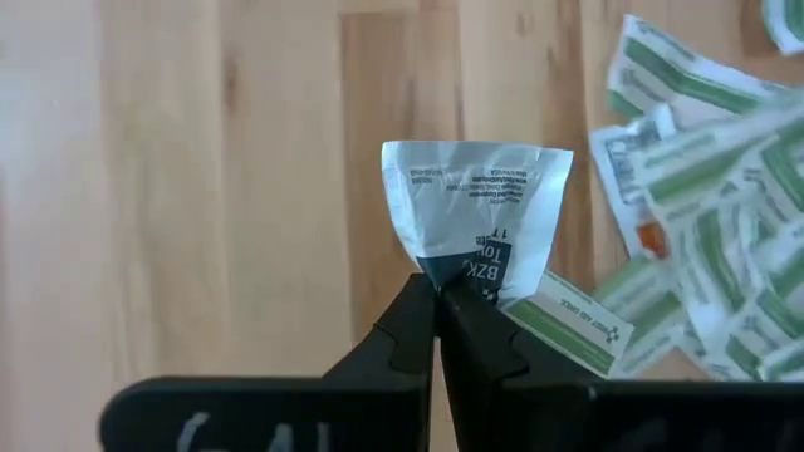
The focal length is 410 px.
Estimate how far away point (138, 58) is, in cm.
14.6
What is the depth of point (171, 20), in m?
0.146
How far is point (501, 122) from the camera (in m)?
0.145
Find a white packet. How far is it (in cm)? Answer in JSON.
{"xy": [472, 190], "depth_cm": 9.8}
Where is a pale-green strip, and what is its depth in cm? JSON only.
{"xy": [537, 315], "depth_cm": 14.3}
